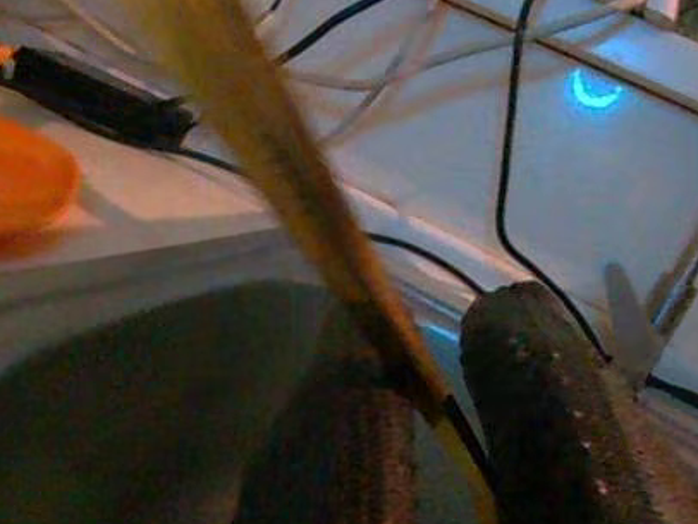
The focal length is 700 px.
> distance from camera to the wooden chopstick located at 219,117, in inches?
Looks like 2.8 in.
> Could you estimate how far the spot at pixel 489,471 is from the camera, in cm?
Roughly 7.4 cm from the viewpoint.
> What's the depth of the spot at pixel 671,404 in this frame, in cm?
About 47.4 cm.
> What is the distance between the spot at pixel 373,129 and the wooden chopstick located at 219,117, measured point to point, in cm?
They're about 49.2 cm apart.
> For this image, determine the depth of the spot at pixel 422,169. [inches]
Its depth is about 21.4 in.
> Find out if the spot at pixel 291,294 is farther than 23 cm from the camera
yes
